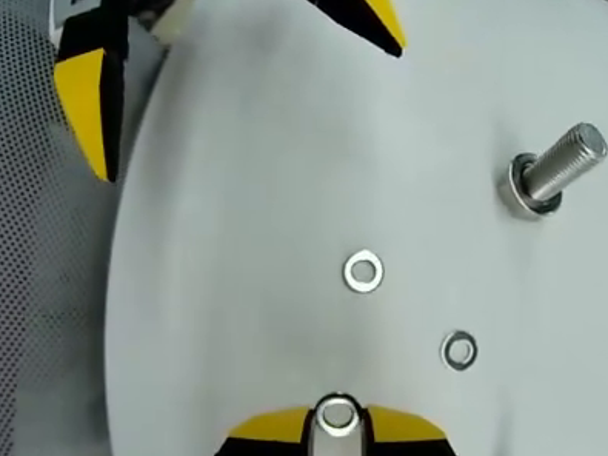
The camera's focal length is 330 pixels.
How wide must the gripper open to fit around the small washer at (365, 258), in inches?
0.7 in.
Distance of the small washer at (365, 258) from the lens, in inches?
6.1 in.
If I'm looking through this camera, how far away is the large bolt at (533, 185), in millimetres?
135 mm.
